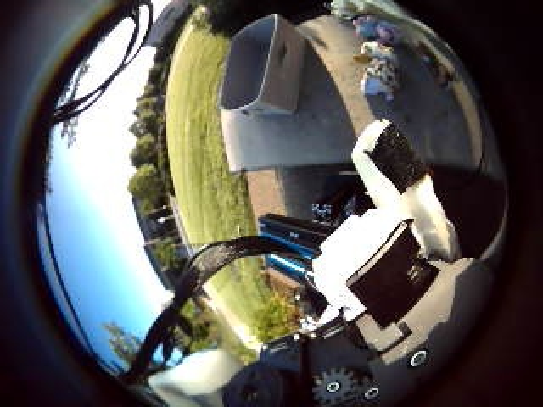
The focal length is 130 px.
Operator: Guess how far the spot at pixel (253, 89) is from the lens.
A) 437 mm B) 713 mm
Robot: A)
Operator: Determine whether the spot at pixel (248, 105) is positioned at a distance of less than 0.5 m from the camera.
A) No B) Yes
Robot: B)
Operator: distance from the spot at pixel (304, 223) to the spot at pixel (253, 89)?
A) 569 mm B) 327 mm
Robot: A)
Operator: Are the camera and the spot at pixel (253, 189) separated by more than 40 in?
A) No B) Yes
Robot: B)
